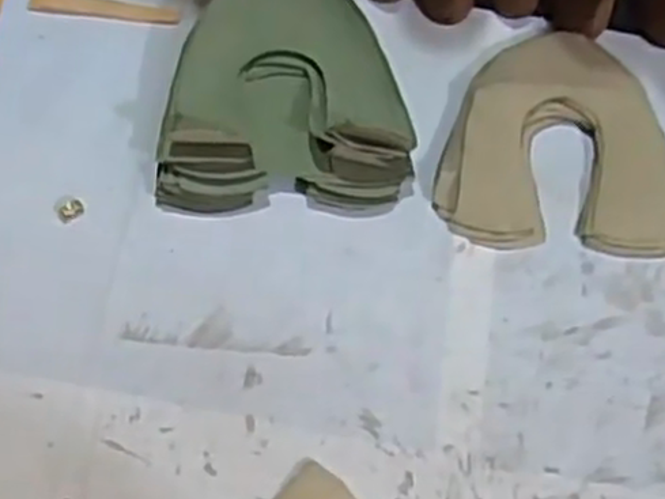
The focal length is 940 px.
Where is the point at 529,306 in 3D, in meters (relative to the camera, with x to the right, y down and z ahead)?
(0.130, 0.039, 0.639)

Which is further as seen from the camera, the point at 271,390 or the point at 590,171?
the point at 590,171

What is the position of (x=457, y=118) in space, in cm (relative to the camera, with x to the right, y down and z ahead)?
(8.8, -9.2, 68.5)

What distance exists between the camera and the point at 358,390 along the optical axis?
23.40 inches

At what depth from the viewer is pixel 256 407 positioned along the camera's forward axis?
58.1 cm

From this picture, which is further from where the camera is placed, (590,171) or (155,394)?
(590,171)

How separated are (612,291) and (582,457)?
0.12 m

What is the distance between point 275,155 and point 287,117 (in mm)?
31

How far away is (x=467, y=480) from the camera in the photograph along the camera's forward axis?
58.0 centimetres

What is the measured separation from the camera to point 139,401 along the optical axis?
0.57 meters

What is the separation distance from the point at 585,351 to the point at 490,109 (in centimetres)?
18.1

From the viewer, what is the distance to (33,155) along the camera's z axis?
64.1cm

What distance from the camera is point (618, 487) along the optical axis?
0.59 meters

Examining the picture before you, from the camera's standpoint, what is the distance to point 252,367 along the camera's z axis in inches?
23.27

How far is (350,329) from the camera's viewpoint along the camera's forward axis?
610 mm

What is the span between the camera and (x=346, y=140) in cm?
63.3

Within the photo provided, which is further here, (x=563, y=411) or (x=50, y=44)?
(x=50, y=44)

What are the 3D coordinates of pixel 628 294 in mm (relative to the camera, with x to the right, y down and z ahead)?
(198, 31, 653)

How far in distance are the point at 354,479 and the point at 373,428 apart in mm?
34

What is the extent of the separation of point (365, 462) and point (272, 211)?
0.18m

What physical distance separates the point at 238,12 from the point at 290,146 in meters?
0.10
